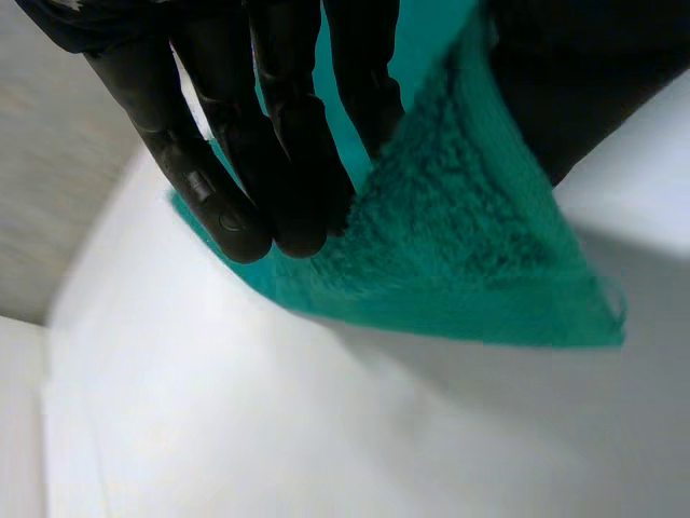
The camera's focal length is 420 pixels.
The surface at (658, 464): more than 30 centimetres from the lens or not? No
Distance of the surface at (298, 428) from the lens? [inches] 7.5 inches
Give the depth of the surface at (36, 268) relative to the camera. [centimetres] 57.2 centimetres
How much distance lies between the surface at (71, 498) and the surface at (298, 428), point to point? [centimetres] 24.8 centimetres
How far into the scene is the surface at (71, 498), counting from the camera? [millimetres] 317 millimetres
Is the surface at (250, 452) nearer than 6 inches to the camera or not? No
